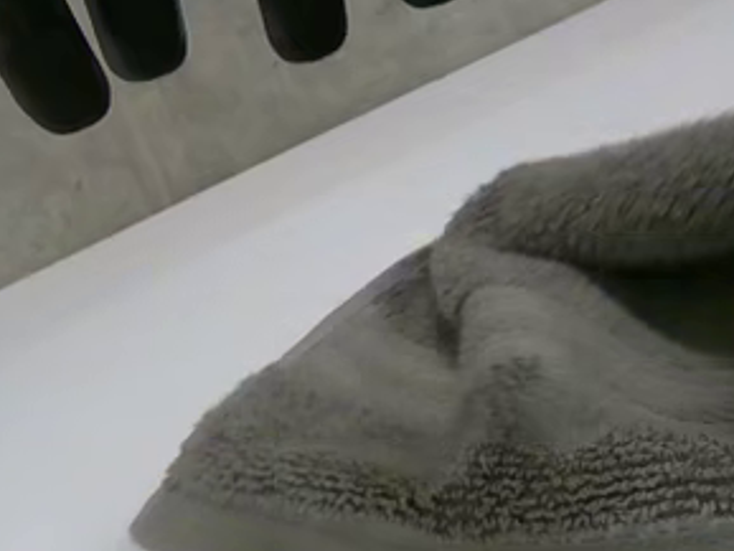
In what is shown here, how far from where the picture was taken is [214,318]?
0.458 metres

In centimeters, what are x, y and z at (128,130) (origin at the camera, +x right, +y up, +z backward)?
(-15.5, 9.4, -67.3)

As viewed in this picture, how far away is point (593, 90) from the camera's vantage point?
0.574m

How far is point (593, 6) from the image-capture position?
810 millimetres

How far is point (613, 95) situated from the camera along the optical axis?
0.548 m

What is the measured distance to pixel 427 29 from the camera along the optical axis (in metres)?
0.752

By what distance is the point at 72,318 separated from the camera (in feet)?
1.773

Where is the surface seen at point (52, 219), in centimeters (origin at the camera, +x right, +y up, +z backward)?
(-20.2, 3.5, -66.2)

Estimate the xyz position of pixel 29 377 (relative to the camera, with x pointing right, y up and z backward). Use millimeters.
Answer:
(-159, -49, -481)

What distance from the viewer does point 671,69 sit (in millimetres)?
552

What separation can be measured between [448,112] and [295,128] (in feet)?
0.411

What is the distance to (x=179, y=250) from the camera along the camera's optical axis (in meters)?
0.582

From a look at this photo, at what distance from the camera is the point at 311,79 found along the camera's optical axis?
72.1cm
